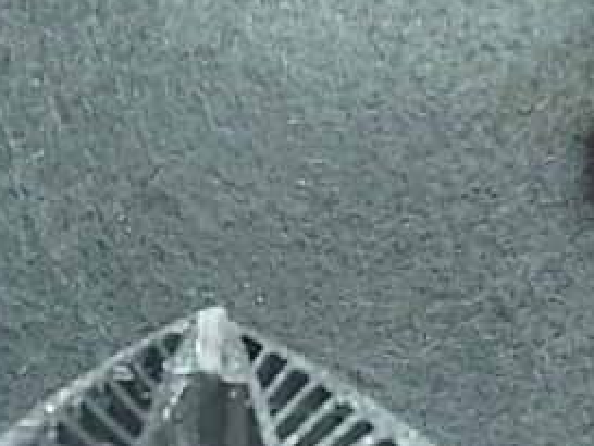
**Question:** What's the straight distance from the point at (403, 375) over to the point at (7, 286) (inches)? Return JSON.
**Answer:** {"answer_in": 2.5}

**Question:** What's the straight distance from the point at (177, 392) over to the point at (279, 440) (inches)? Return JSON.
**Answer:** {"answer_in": 0.6}

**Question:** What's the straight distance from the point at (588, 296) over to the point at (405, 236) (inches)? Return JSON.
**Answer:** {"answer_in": 1.3}

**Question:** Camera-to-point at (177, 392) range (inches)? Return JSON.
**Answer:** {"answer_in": 4.3}

